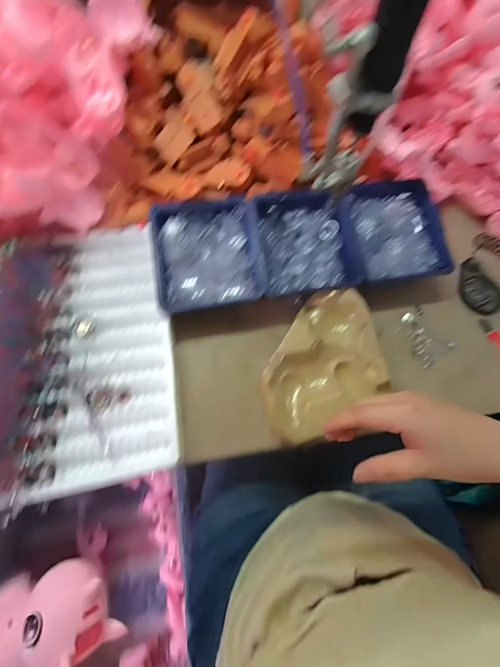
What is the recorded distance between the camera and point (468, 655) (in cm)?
19.1

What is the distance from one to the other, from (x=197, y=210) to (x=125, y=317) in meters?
0.188

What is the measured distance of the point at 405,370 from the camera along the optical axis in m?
0.441

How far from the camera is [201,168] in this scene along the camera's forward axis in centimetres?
49.1

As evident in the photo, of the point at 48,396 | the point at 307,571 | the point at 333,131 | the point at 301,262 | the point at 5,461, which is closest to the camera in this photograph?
the point at 333,131

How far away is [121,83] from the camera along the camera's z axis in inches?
15.72

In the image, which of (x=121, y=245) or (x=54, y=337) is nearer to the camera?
(x=54, y=337)

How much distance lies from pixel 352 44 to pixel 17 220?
0.522m

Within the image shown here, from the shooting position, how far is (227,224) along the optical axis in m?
0.472

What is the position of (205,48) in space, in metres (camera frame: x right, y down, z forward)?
(-0.071, -0.464, 0.490)

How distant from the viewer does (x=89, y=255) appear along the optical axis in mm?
478

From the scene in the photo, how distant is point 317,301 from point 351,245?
10.1 centimetres

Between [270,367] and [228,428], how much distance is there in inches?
4.16

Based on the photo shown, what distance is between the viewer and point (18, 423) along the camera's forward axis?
1.261 feet

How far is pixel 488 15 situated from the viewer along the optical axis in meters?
0.420

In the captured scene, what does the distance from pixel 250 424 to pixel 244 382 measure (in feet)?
0.186

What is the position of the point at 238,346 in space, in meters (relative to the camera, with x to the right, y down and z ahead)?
(-0.015, 0.019, 0.467)

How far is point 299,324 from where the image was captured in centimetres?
42.2

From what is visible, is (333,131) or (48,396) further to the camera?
(48,396)

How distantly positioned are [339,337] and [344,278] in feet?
0.314

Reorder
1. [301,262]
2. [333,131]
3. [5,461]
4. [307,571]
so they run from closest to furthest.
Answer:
[333,131]
[307,571]
[5,461]
[301,262]

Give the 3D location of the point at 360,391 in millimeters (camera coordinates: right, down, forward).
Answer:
(143, 74, 398)

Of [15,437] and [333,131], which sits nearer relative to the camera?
[333,131]
